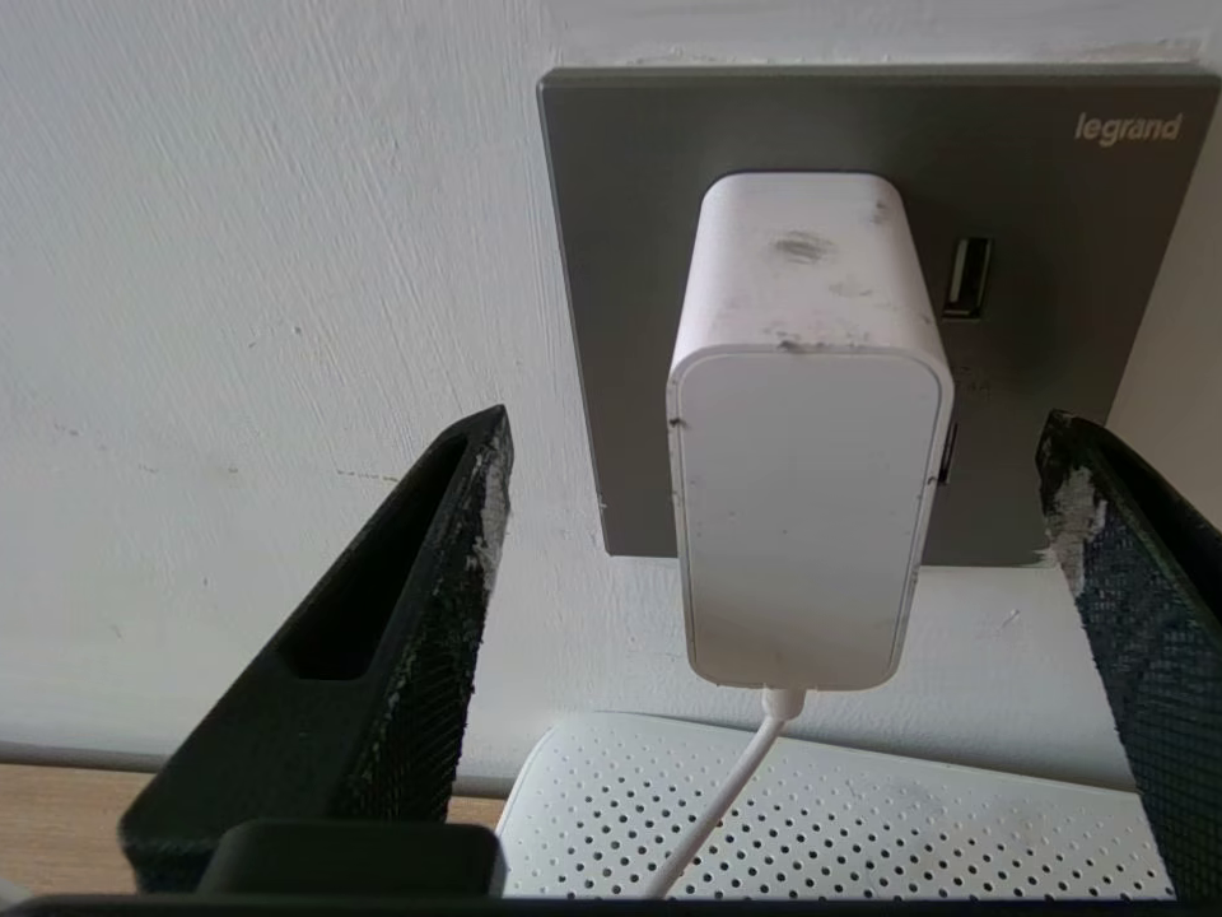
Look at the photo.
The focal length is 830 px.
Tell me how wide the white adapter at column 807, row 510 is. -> 3 centimetres.
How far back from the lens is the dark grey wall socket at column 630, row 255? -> 12 centimetres.
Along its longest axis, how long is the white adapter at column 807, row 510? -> 7 centimetres.
